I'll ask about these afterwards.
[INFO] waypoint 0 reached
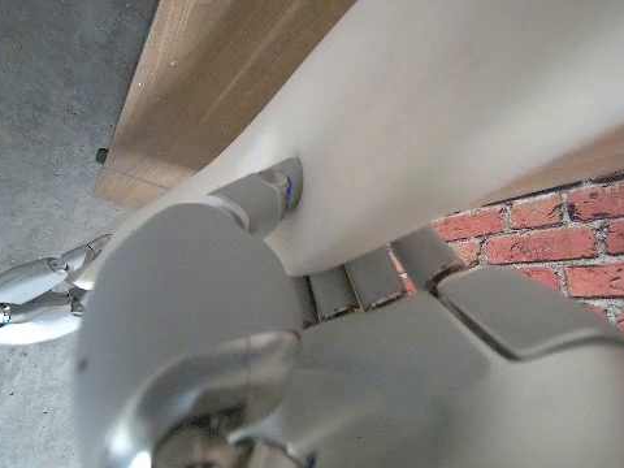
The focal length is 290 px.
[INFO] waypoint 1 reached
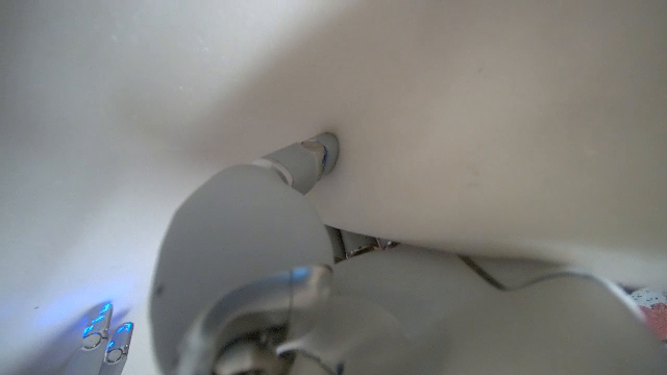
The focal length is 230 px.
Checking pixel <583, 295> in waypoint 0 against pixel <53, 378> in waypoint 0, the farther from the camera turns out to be pixel <53, 378> in waypoint 0.
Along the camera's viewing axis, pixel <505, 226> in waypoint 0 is 0.678 m out.
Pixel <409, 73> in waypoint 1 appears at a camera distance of 0.108 m.
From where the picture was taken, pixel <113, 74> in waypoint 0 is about 0.901 m away.
